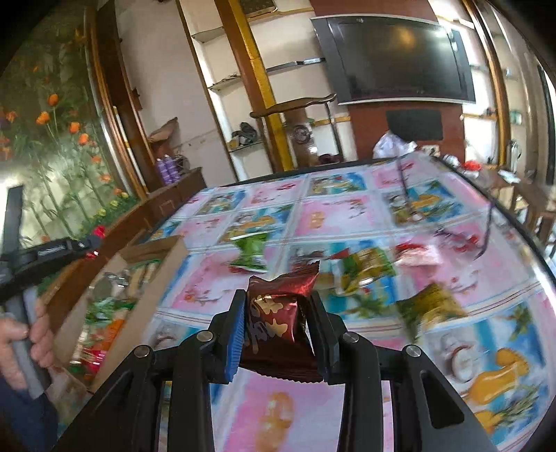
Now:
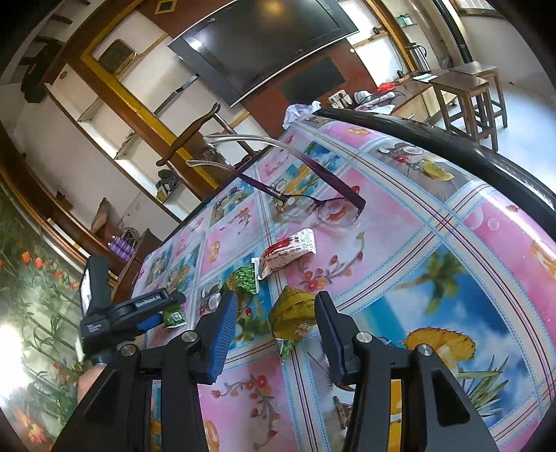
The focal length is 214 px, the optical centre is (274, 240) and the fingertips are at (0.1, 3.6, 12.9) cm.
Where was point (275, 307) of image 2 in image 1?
[421, 295]
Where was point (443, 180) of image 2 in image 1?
[531, 264]
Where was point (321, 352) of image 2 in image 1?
[440, 346]
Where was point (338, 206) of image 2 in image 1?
[461, 243]
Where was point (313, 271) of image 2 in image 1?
[438, 281]
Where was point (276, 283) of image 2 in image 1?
[402, 277]
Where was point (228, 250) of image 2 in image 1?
[336, 226]
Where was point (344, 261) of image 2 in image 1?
[463, 284]
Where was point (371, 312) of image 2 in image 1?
[478, 327]
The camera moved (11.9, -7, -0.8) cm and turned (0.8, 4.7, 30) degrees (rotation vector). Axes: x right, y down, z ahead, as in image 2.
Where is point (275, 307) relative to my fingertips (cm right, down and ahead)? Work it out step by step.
Match in image 1: (421, 295)
Lens distortion: too large to triangulate
Depth by eye ≈ 15.6 cm
Right of the camera ≈ 0.0 cm
Down from the camera ≈ 5.1 cm
From the fingertips = (right, down, depth) - fingertips = (0.0, 5.1, 15.6) - (0.1, 3.6, 12.9) = (-0.1, 1.5, 2.7) cm
Would the fingertips close on that exact spot? no
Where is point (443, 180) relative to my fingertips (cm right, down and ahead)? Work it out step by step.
Match in image 1: (531, 264)
Lens distortion: too large to triangulate
Depth by eye ≈ 13.0 cm
Right of the camera ≈ 14.0 cm
Down from the camera ≈ -4.9 cm
From the fingertips = (right, down, depth) - fingertips = (14.0, -4.9, 13.0) - (0.1, 3.6, 12.9) = (13.9, -8.5, 0.1) cm
Would the fingertips close on that exact spot? no
